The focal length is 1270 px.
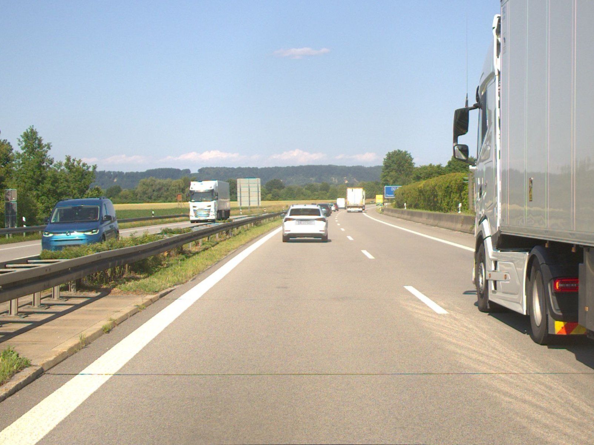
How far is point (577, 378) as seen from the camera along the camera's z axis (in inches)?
425

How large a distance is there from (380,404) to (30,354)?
344cm

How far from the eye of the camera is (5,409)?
921 cm

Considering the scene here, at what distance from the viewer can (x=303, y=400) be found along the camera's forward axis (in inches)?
378

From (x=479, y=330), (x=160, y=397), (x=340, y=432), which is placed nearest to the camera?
(x=340, y=432)

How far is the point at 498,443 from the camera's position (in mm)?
7911

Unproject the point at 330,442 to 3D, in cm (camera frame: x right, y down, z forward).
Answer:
(21, 137, 795)

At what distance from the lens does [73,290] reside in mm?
19221

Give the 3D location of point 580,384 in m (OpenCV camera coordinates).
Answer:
(2.32, 1.32, 10.39)

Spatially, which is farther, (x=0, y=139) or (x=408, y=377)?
(x=0, y=139)

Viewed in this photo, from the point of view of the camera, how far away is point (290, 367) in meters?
11.6

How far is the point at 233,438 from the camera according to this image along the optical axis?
26.7ft

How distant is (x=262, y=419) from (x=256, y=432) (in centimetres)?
57

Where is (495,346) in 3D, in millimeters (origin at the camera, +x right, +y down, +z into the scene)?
(2057, 1273, 13154)

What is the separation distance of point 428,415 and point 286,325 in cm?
626

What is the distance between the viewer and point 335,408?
915 cm

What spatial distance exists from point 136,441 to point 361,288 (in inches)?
554

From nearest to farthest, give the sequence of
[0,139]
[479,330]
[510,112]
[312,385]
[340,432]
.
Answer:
1. [340,432]
2. [312,385]
3. [479,330]
4. [510,112]
5. [0,139]

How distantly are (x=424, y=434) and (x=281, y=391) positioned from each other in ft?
6.72

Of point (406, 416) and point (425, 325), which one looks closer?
point (406, 416)

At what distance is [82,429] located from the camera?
27.6 ft

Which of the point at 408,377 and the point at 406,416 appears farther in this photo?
the point at 408,377

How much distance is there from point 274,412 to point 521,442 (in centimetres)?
190
